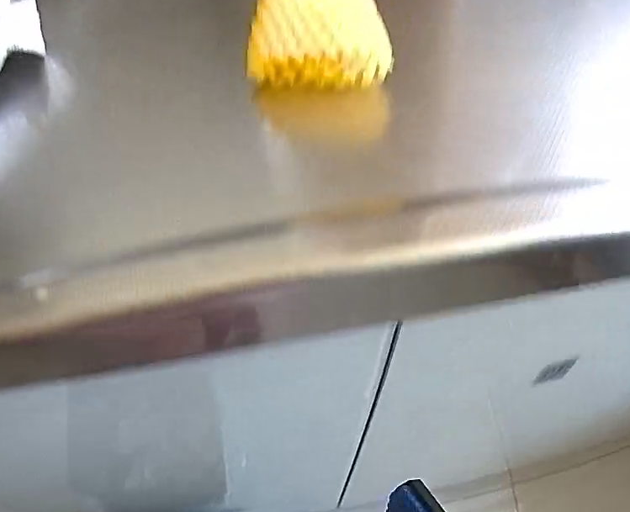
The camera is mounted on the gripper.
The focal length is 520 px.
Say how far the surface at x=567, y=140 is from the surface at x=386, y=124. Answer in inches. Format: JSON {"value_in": 2.9}
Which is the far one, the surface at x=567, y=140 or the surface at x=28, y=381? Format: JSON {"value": "surface at x=567, y=140"}
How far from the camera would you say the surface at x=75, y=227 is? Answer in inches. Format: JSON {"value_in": 6.4}
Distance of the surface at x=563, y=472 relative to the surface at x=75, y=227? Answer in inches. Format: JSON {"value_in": 38.7}
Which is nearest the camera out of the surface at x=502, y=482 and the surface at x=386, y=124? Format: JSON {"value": "surface at x=386, y=124"}
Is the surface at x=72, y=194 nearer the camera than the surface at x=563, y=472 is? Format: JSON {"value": true}
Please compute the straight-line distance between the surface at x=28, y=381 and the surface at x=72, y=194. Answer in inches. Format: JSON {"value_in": 2.8}
